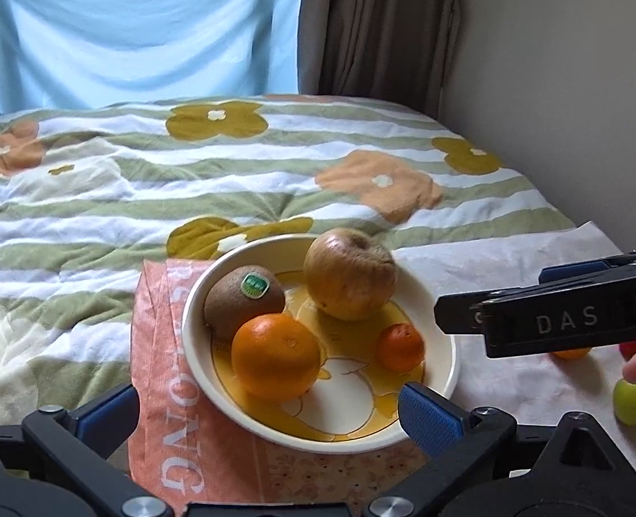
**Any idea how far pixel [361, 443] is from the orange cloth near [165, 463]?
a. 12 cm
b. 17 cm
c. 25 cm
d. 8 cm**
a

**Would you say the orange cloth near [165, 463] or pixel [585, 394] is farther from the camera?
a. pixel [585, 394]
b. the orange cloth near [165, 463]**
a

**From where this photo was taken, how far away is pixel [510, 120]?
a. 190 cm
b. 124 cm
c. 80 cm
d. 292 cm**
b

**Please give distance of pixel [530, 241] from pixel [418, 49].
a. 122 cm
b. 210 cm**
a

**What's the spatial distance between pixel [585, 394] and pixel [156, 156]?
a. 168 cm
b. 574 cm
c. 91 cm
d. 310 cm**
c

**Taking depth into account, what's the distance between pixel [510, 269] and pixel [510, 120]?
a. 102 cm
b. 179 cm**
a

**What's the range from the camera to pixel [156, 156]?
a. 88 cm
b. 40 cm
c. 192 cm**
a

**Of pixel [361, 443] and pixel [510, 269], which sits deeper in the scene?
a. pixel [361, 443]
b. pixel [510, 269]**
b

